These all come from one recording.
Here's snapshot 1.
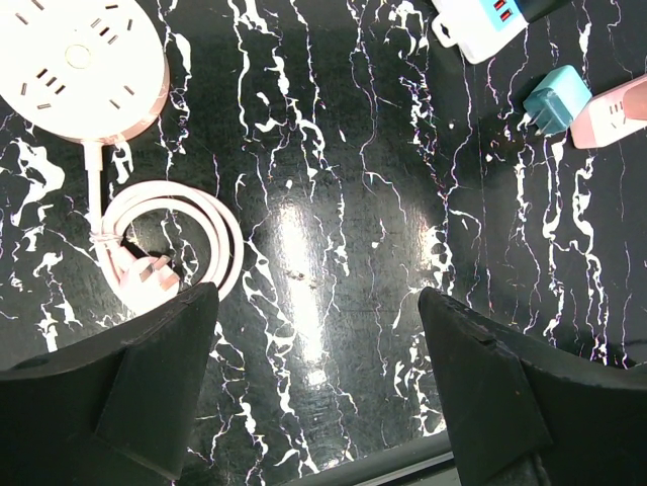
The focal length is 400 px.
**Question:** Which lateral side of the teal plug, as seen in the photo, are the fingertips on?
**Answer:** Left.

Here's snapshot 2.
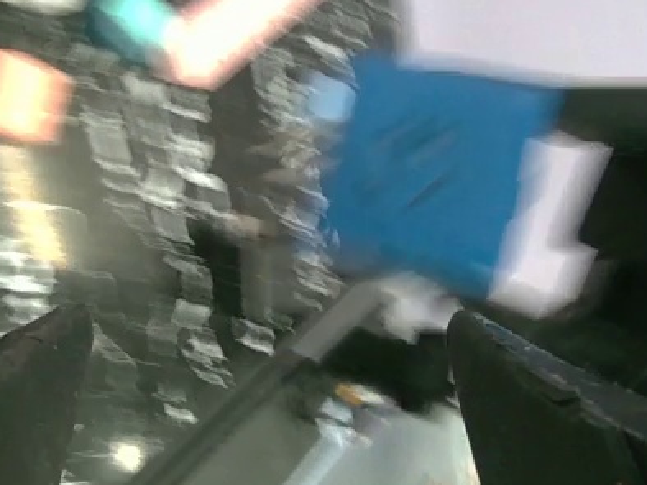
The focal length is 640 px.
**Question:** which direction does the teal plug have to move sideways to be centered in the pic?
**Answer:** Right.

